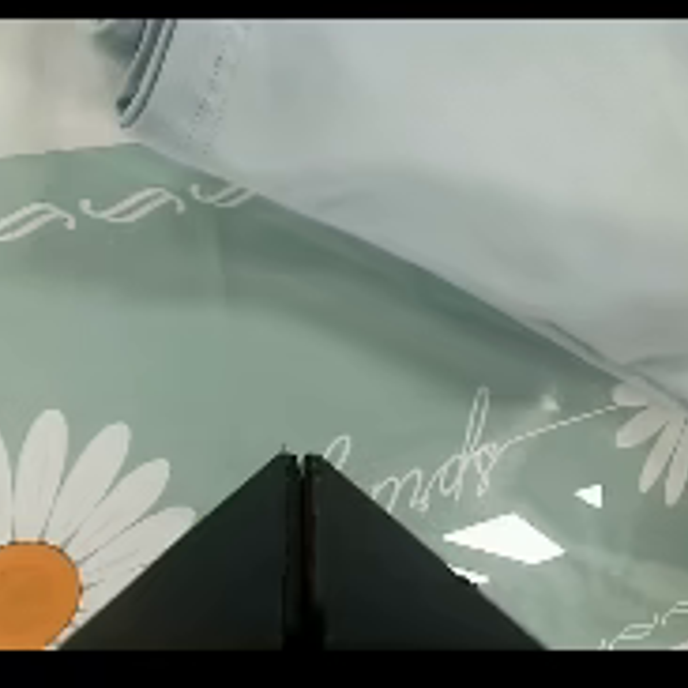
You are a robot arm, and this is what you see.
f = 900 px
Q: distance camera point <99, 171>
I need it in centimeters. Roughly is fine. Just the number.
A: 27
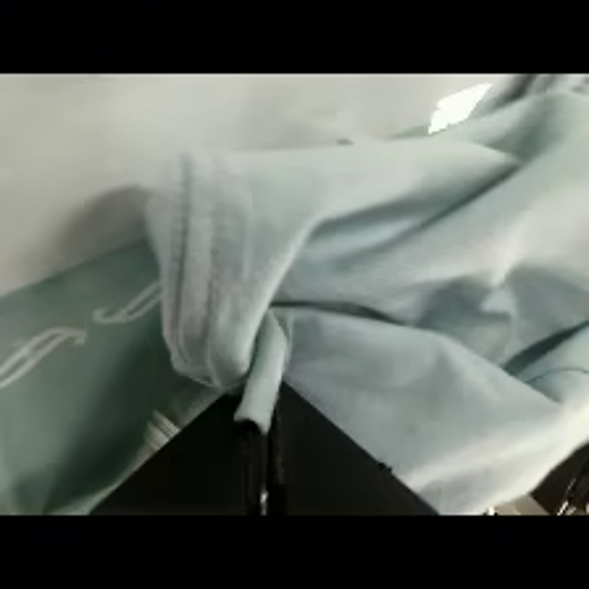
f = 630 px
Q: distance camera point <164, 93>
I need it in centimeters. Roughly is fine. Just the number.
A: 14
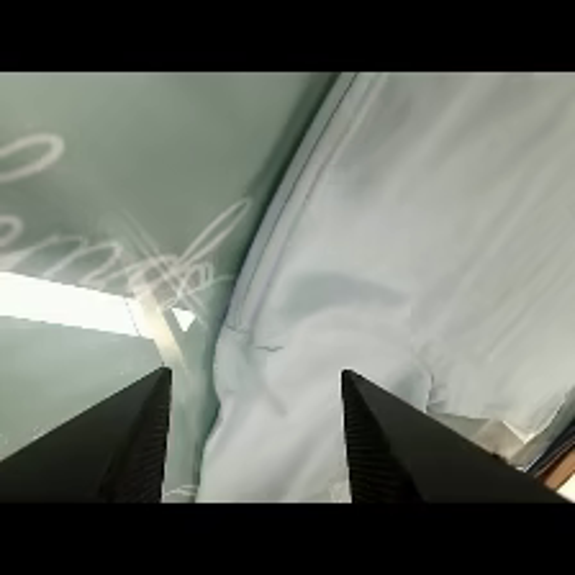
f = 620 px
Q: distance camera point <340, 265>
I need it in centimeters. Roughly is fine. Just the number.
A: 25
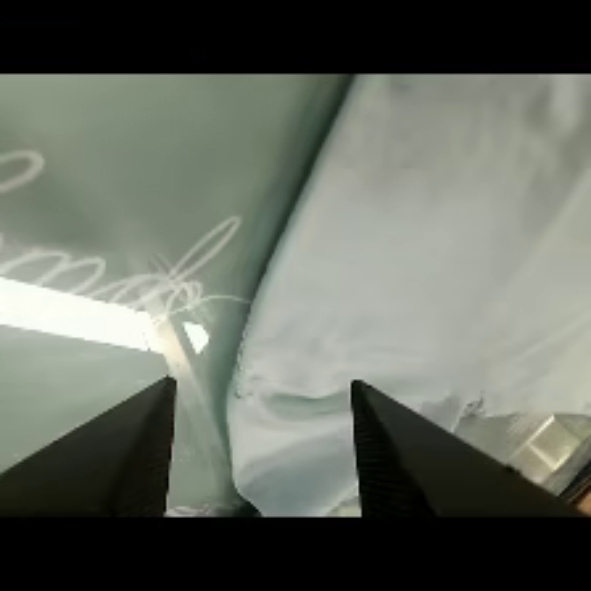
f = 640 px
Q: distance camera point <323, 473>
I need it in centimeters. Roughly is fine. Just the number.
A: 36
